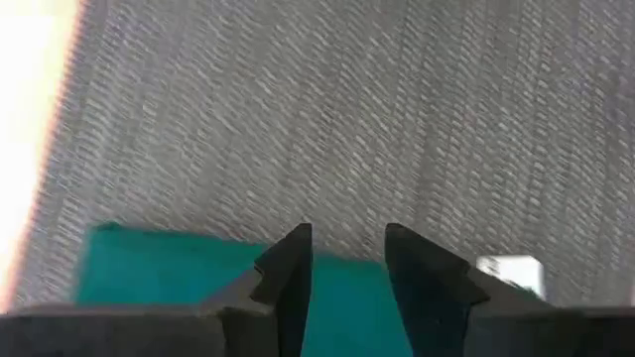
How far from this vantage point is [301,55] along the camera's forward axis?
202mm

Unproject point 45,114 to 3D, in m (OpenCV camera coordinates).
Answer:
(-0.171, -0.042, 0.197)

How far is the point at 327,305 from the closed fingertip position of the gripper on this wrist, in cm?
9.3

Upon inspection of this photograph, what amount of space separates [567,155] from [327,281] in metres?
0.166

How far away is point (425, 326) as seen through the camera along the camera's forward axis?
7.6 cm

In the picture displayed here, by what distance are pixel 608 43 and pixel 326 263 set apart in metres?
0.227

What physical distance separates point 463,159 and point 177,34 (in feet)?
0.645

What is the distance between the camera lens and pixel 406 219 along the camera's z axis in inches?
7.56

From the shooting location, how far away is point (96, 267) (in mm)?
189

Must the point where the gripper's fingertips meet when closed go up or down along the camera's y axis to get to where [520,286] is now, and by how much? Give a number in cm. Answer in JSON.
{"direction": "down", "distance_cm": 4.2}

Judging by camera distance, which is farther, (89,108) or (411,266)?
(89,108)

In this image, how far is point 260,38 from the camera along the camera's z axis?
0.203 meters

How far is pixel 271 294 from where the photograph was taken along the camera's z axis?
61mm

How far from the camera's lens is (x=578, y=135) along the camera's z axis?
7.80 inches

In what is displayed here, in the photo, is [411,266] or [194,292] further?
[194,292]

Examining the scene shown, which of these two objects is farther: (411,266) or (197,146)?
(197,146)

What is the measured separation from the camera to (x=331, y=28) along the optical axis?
204 mm

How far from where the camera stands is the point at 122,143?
0.196 metres

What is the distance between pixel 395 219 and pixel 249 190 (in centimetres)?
8.9

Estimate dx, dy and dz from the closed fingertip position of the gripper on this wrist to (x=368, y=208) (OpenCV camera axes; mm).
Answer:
(19, -3, 83)

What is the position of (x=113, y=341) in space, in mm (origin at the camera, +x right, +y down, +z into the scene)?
(-23, 18, 36)

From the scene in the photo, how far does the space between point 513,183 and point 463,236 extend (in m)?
0.045

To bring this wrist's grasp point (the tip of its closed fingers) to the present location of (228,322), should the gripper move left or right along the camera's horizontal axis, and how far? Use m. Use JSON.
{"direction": "left", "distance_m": 0.020}

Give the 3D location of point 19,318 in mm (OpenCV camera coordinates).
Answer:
(-33, 15, 35)

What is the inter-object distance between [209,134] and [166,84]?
4.3cm
